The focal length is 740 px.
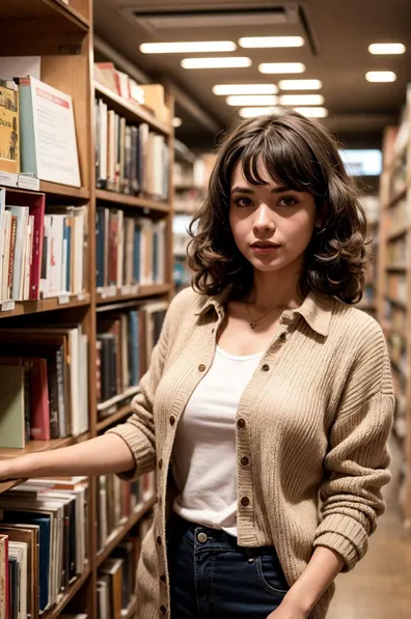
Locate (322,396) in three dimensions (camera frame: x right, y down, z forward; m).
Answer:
(0.22, 0.16, 1.36)

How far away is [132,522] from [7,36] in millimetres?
1865

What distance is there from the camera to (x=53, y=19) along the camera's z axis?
6.78 ft

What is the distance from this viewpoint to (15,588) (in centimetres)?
171

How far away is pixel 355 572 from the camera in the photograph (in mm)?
3848

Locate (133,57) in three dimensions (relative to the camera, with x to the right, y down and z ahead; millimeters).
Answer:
(-476, -1665, 4826)

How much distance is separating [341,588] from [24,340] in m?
2.34

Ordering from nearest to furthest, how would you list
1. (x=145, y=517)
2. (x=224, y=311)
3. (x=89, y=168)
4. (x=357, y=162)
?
(x=224, y=311) < (x=89, y=168) < (x=145, y=517) < (x=357, y=162)

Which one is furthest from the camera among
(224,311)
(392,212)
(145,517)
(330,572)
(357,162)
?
(357,162)

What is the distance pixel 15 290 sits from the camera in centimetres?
169

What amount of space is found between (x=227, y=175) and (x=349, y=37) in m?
3.16

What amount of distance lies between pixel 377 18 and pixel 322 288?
2.91m

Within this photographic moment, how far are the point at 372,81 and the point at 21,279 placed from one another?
4.44m

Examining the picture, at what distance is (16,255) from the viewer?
1.70 m

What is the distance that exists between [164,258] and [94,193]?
1.30 m

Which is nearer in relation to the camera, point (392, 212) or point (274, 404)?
point (274, 404)

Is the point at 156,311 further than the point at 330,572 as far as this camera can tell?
Yes

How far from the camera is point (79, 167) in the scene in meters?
2.20

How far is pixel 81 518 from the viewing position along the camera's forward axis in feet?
7.25

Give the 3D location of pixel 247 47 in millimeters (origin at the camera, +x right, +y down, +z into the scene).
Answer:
(257, -1606, 4459)

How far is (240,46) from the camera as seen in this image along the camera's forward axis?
4.44 m

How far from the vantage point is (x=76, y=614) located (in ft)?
7.57

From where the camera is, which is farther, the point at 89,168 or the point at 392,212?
the point at 392,212
